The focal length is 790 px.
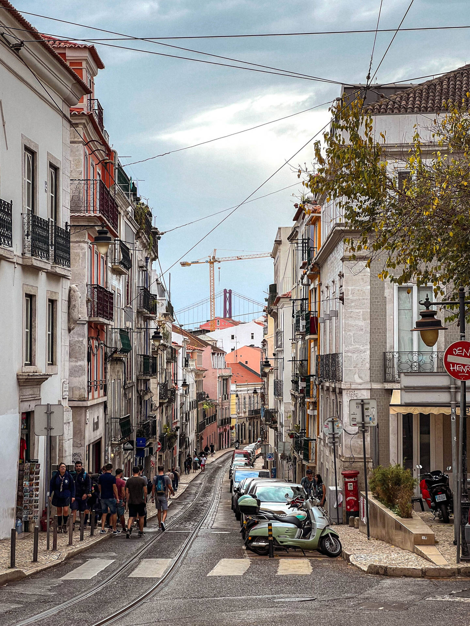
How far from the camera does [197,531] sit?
20.9 meters

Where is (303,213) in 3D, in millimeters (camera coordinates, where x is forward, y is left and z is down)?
(41031, -3547, -5147)

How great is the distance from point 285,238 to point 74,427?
36.2 metres

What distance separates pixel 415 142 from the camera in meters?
14.3

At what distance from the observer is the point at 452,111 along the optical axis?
524 inches

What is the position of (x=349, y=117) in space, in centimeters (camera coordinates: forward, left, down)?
(1273, -183, -314)

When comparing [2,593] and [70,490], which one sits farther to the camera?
[70,490]

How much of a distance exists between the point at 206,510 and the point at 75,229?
14.0 m

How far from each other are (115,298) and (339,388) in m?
14.6

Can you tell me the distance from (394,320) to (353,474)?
4.79m

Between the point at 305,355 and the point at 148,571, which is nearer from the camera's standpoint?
the point at 148,571

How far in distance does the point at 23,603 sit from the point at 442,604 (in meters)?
5.08

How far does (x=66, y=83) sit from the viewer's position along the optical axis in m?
20.2

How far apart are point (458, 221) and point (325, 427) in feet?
37.0

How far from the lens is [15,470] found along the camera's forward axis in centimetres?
1689

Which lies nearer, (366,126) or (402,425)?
(366,126)

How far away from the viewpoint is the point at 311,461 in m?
36.0

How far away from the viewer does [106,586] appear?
11094mm

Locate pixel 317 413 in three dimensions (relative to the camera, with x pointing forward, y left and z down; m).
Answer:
(34.66, -3.61, 4.38)

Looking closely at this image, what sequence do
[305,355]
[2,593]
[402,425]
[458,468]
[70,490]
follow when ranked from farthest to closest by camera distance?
[305,355]
[402,425]
[70,490]
[458,468]
[2,593]

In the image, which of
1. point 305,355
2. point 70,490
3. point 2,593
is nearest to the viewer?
point 2,593

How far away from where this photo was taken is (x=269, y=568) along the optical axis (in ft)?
42.4

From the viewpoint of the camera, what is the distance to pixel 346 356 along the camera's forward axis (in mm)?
24328
